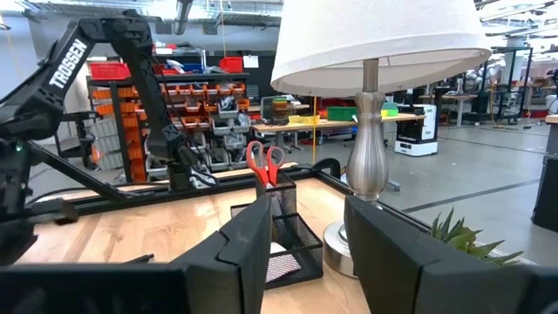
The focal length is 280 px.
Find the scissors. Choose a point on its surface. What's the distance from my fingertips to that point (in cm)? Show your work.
Where the fingertips would meet: pixel (307, 206), depth: about 10.9 cm
Scissors: pixel (266, 174), depth: about 52.8 cm
Ahead = object depth - fingertip depth = 52.8 - 10.9 = 41.9 cm
Right of the fingertips: about -3.7 cm
Down from the fingertips: about 1.3 cm
Total distance = sqrt(ahead^2 + right^2 + down^2) = sqrt(41.9^2 + (-3.7)^2 + 1.3^2) = 42.1 cm
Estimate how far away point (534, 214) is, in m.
2.14
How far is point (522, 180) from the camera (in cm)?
306.3
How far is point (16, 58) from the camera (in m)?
4.40
